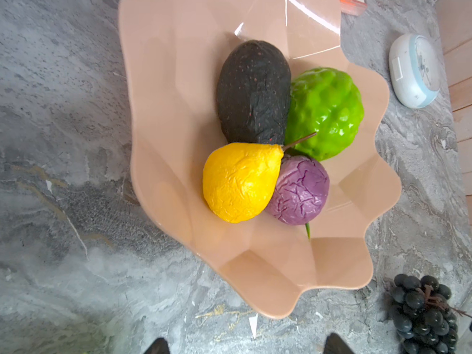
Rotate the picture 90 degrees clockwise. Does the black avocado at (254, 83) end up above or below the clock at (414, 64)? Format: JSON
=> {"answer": "above"}
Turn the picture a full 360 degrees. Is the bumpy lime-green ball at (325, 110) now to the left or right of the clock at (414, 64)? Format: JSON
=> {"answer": "left"}
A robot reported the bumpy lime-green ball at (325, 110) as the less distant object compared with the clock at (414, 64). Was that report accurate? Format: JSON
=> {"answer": "yes"}
